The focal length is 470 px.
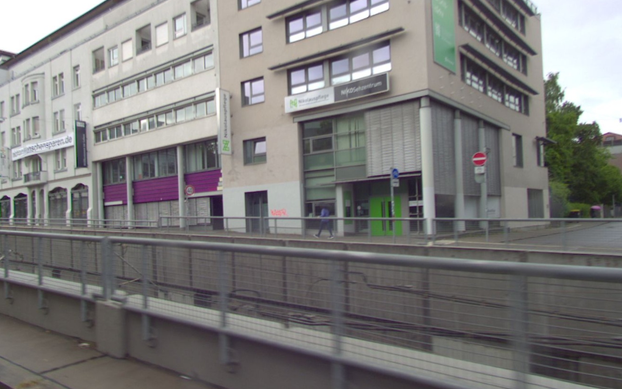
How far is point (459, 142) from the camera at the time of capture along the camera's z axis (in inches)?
1060

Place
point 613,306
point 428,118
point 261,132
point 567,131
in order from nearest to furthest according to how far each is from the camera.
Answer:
point 613,306, point 428,118, point 261,132, point 567,131

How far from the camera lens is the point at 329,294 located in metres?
12.3

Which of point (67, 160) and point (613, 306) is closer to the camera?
point (613, 306)

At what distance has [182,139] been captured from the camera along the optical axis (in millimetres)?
32783

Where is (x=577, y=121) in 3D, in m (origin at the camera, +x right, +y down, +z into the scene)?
(35.34, -9.39, 69.28)

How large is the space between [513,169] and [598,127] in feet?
128

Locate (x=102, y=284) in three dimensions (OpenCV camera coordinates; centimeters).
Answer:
(-852, 356, 1841)

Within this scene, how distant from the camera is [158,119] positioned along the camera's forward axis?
36123 millimetres

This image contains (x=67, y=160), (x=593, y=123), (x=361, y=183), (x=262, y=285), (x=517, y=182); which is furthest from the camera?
(x=593, y=123)

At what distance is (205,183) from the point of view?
107 feet

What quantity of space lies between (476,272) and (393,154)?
48.5 ft

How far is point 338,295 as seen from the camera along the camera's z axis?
12207 mm

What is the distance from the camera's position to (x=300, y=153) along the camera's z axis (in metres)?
27.8

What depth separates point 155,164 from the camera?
36.5 meters

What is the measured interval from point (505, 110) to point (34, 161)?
43.1 m

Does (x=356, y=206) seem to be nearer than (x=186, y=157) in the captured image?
Yes

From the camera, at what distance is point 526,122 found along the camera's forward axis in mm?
38521

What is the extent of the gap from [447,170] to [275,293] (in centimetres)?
1513

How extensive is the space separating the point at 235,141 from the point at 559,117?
151 feet

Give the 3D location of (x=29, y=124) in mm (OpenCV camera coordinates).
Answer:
(-28496, -6942, 45061)

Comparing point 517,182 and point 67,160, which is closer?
point 517,182

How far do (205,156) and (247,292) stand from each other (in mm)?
26832
